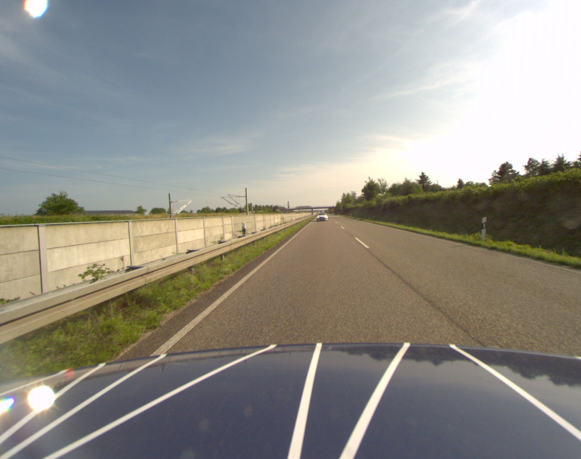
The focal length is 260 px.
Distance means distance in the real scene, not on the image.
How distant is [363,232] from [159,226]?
15.0m

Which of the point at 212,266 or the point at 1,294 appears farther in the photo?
the point at 1,294

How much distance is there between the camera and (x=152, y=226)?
19269 mm

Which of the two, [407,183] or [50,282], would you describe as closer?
[50,282]

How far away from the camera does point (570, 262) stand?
25.2 feet

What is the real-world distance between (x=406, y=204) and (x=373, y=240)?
21603 mm

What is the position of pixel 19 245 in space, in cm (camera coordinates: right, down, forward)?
(-1046, 57, 1155)

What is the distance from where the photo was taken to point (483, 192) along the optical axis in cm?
1844

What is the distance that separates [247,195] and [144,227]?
80.8 ft

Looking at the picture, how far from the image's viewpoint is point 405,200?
112 feet

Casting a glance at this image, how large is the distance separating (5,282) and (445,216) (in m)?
24.8

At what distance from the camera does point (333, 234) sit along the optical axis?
18.6 meters

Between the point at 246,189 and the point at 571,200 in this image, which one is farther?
the point at 246,189

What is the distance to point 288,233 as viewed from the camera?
61.4ft

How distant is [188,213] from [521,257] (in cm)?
8037

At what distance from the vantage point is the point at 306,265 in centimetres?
818

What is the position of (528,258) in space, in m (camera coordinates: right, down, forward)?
(6.93, 0.85, 6.82)

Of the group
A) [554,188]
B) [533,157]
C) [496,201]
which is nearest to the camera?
[554,188]

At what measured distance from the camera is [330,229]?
927 inches

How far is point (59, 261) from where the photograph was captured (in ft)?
42.9

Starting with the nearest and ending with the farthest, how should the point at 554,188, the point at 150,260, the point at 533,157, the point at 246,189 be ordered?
the point at 554,188, the point at 150,260, the point at 246,189, the point at 533,157

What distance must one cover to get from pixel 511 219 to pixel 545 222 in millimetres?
2315

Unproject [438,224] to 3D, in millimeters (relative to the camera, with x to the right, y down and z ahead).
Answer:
(11895, -396, 19484)
